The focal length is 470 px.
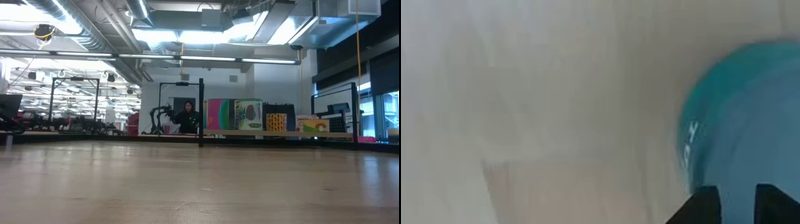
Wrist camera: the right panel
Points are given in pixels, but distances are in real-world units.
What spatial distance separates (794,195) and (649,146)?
4.6 cm

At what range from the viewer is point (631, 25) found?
0.133m

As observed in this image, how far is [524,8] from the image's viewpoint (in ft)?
0.434

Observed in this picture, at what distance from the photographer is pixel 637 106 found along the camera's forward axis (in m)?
0.140

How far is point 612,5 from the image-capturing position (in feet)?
0.432

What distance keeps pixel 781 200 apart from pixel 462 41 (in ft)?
0.306

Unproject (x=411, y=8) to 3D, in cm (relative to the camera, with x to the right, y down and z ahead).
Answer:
(-4.8, -2.7, 13.3)

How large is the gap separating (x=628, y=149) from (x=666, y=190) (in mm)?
18

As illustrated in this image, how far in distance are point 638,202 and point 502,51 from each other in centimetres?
6.1

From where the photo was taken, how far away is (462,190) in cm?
14.7

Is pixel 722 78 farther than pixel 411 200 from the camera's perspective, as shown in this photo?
No

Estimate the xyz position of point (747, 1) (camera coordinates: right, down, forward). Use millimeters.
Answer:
(42, -32, 131)

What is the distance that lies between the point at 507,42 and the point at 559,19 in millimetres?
16

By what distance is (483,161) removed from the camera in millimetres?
145

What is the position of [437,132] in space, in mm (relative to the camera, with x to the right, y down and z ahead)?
(-45, 6, 142)

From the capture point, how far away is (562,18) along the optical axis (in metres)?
0.133

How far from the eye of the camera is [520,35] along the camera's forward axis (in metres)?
0.135

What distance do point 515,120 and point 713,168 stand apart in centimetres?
5.8

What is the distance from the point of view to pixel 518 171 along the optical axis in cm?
14.6

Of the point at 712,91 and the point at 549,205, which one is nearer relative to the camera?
the point at 712,91
